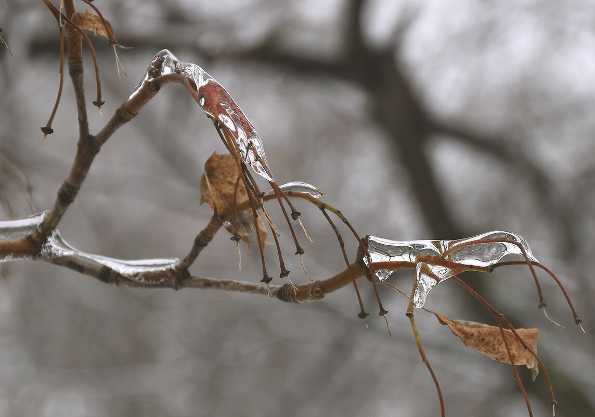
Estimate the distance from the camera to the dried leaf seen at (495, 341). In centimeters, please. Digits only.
19.9

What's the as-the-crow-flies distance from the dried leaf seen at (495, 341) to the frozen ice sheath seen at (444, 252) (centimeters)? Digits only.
3.4

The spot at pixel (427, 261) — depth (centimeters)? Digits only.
18.9

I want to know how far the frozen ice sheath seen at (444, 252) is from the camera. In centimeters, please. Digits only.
19.1

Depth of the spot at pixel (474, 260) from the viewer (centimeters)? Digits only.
19.3

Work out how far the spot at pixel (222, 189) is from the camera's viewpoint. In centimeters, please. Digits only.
21.5

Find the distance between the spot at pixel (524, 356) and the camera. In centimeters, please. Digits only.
20.3

